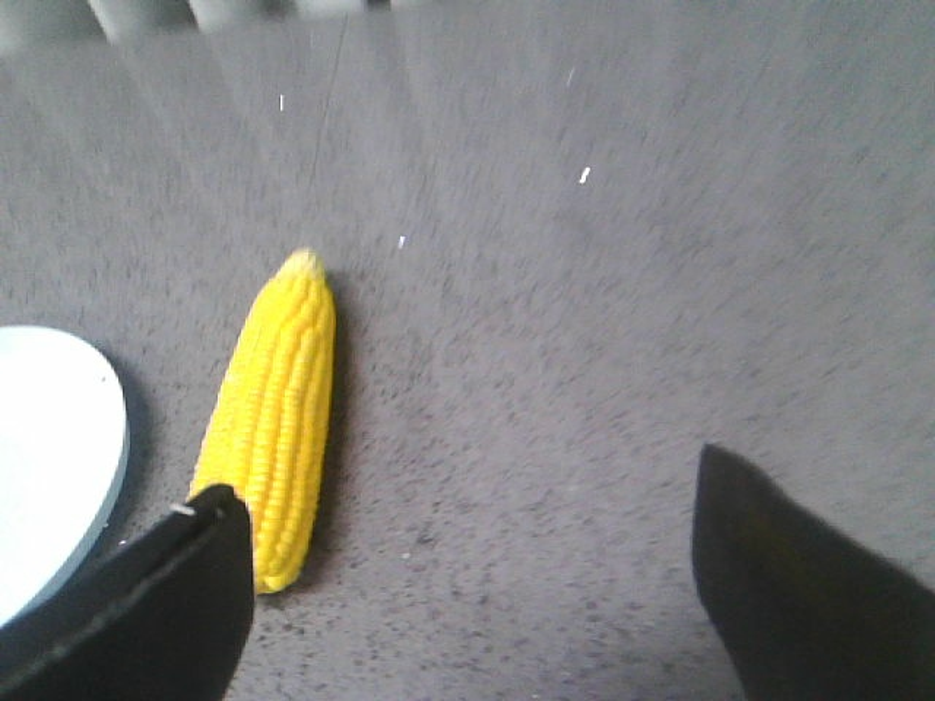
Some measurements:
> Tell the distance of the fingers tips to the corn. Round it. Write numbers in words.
Twenty centimetres.
